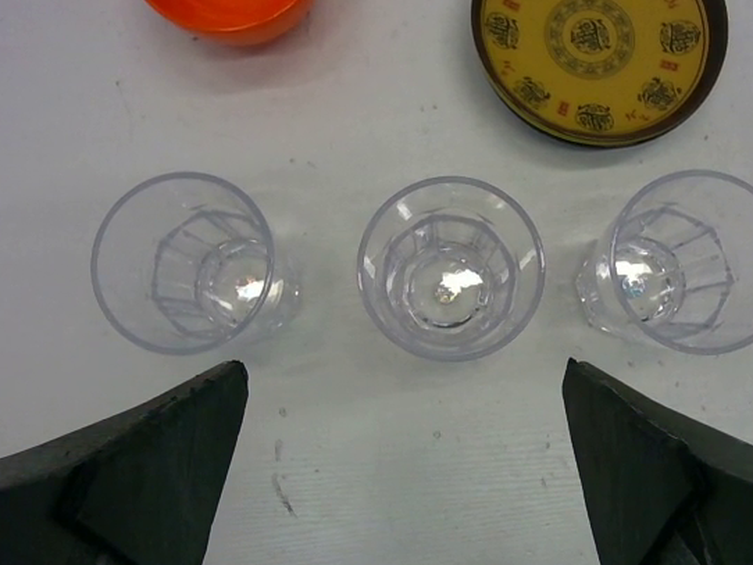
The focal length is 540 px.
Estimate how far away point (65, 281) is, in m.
0.33
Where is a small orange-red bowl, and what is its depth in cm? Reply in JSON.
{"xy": [243, 10], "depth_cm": 32.6}
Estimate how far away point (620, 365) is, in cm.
32.2
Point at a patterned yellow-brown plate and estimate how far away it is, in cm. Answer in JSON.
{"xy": [602, 58], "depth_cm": 32.3}
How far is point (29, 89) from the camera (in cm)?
34.2
